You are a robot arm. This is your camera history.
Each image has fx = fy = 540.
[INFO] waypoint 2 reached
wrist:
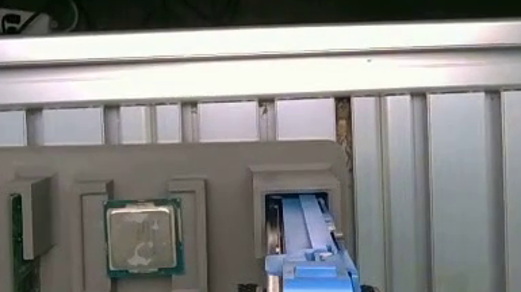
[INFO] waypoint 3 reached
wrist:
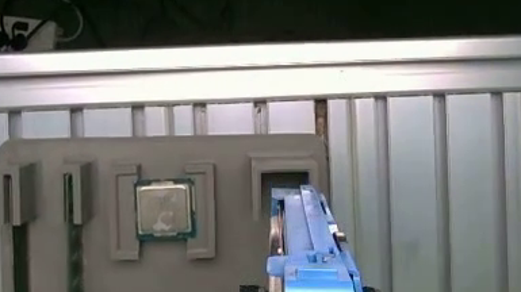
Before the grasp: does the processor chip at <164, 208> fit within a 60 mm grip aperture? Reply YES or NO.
YES

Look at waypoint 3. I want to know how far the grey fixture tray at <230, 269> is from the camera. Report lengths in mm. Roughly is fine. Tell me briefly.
Maybe 340 mm.

